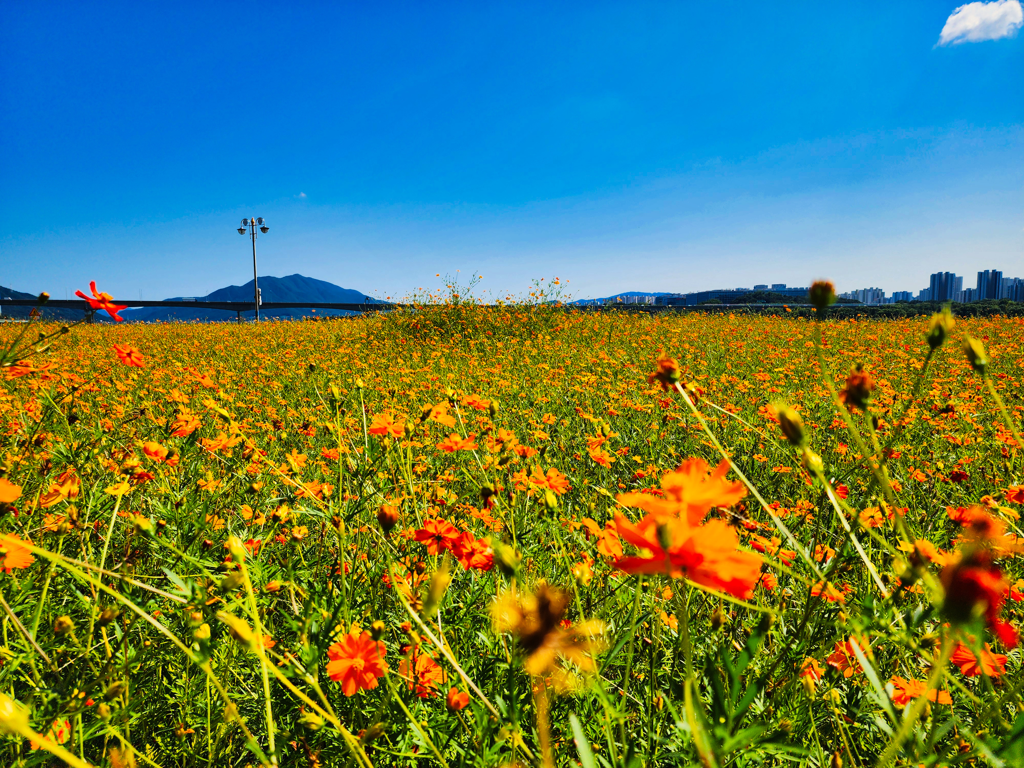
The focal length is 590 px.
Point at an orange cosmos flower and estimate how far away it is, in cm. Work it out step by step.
Location: (690, 553)
Edges: (619, 532), (760, 573)
Apparent size = sqrt((760 - 619)^2 + (573 - 532)^2) = 147 px
Actual size: about 5.9 cm
Depth = focal length * actual size / apparent size = 590 * 5.9 / 147 = 23.7 cm
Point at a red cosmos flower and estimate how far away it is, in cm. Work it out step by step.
Location: (978, 578)
Edges: (973, 508), (1004, 642)
Apparent size = sqrt((1004 - 973)^2 + (642 - 508)^2) = 138 px
Actual size: about 4.3 cm
Depth = focal length * actual size / apparent size = 590 * 4.3 / 138 = 18.4 cm
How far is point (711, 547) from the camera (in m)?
0.240
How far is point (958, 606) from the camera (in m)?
0.180
